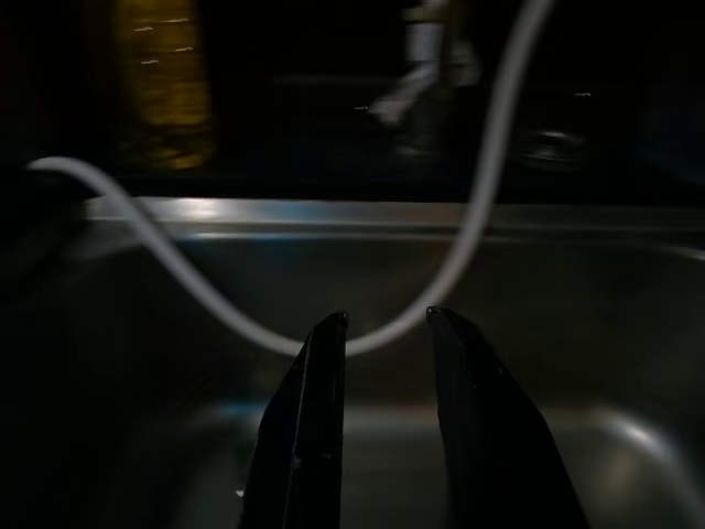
Estimate the camera's range to the white hose at x=220, y=303. Give it in meters. A rough figure will do.
=> About 0.30 m.
Looking at this photo, what's the depth of the spot at x=651, y=120? Give it in meters. A rough figure will do.
=> About 0.35 m.
depth check: the spot at x=650, y=117 vs the spot at x=429, y=106, which is farther
=> The spot at x=650, y=117.
what is distance of the spot at x=468, y=231 to the camera
Give it in meters. A rough figure will do.
=> About 0.31 m.
How far is the spot at x=437, y=116 from me, looking through this camera? Give it in meters. A rough figure will do.
=> About 0.31 m.
The spot at x=495, y=269 — depth? Give it in meters. A rough figure will do.
=> About 0.32 m.
